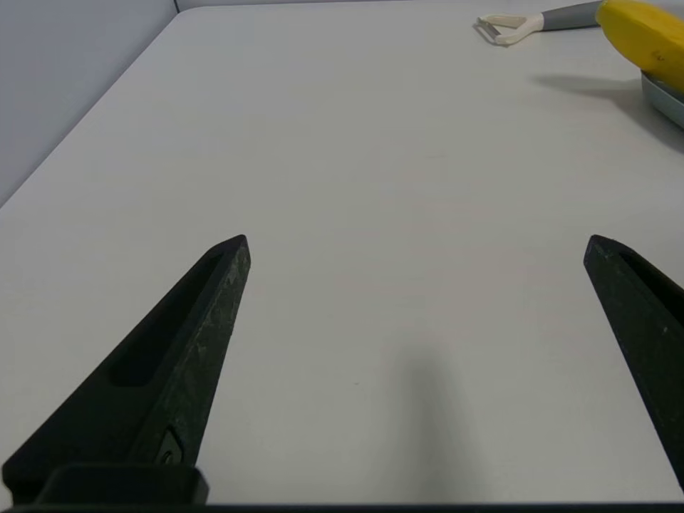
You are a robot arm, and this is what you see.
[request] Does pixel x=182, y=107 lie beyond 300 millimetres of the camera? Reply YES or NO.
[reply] YES
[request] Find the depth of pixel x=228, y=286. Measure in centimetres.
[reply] approximately 10.9 centimetres
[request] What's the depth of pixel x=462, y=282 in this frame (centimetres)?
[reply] approximately 22.7 centimetres
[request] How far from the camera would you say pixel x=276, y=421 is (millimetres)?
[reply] approximately 186 millimetres
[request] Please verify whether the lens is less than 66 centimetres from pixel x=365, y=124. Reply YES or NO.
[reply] YES
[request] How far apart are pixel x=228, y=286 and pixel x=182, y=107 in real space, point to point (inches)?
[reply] approximately 12.8 inches
